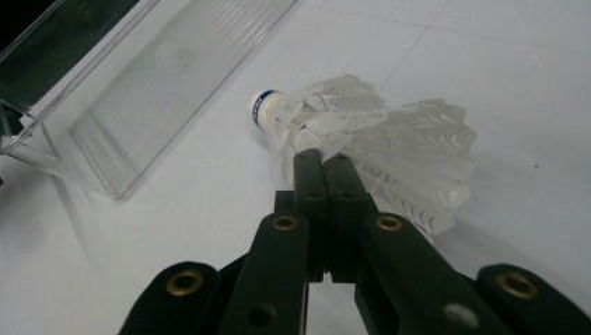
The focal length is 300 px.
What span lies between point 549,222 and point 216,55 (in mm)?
253

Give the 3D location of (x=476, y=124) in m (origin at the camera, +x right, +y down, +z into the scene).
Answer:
(0.088, -0.021, 0.146)

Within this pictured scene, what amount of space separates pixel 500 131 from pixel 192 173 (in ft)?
0.59

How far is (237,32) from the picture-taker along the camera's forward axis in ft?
0.88

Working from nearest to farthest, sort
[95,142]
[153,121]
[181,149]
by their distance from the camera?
[181,149] → [153,121] → [95,142]

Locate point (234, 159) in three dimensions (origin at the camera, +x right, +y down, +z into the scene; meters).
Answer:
(-0.040, -0.005, 0.200)

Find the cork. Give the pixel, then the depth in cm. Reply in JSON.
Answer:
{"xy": [263, 107], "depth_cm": 17.3}

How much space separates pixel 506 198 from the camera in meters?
0.13

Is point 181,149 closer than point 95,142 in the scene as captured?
Yes

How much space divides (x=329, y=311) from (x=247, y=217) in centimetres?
6.8

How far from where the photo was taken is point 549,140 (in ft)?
0.43

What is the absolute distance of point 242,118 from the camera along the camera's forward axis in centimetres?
21.5

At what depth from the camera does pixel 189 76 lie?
26.6cm

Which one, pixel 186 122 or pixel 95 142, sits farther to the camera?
pixel 95 142

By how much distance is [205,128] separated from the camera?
226mm

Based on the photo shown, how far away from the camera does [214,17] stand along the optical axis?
29.7 cm

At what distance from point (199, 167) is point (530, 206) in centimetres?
18.4

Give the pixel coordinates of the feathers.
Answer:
[390, 139]

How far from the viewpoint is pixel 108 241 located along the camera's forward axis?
211mm
